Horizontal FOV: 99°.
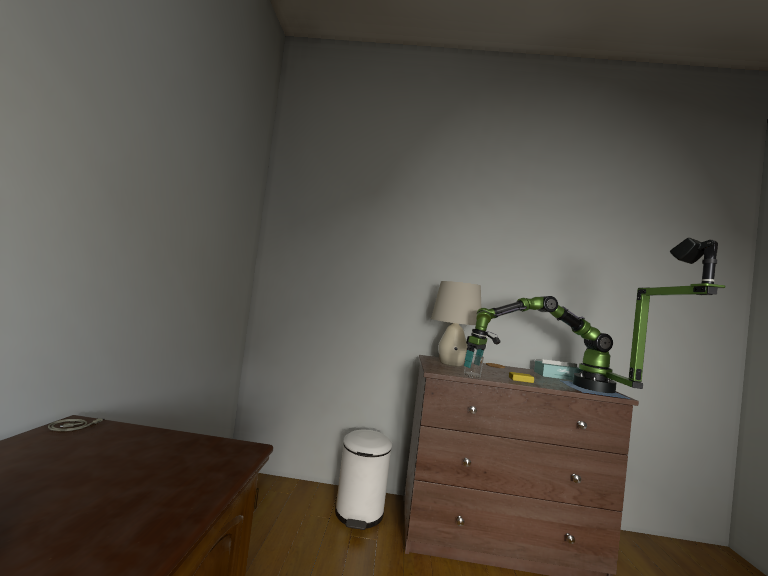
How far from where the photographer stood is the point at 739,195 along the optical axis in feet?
5.89

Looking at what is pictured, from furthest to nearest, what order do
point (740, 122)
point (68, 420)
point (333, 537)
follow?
1. point (740, 122)
2. point (333, 537)
3. point (68, 420)

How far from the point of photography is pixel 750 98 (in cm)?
180.8

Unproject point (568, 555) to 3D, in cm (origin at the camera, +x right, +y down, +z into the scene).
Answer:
(77.4, 112.3, 136.8)

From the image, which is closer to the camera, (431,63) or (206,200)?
(206,200)

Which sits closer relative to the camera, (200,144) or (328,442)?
(200,144)

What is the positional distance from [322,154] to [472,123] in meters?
0.90

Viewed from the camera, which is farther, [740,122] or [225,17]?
[740,122]

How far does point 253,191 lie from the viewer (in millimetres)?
1808

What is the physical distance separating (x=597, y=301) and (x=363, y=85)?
6.025 feet

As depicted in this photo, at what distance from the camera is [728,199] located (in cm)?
179.7

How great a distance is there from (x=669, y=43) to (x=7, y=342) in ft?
9.55

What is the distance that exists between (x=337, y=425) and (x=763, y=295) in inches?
94.18

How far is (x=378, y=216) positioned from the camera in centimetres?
190.5

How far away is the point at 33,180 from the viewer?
0.76 m

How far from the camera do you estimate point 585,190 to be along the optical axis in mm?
1842

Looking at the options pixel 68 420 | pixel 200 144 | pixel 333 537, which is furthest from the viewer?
pixel 333 537

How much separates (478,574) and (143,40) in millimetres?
2298

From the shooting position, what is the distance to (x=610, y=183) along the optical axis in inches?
72.27

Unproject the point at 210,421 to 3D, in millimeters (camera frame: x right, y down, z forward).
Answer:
(-878, 676, 1649)

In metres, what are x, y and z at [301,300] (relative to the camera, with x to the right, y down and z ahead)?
(-0.485, 0.073, 1.915)

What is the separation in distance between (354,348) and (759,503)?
217.9cm

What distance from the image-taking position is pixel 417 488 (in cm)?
141.2
